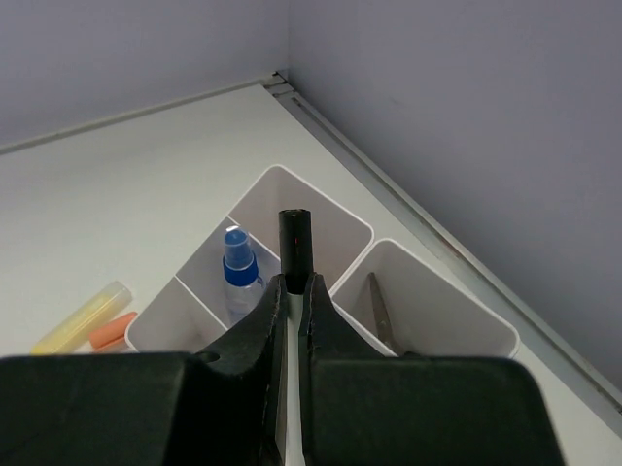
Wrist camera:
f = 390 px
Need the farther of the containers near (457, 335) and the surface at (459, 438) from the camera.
the containers near (457, 335)
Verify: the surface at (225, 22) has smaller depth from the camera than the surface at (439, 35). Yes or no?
no
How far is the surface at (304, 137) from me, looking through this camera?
516 millimetres
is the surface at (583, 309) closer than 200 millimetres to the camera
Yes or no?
no
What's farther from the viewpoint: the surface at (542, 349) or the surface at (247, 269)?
the surface at (542, 349)
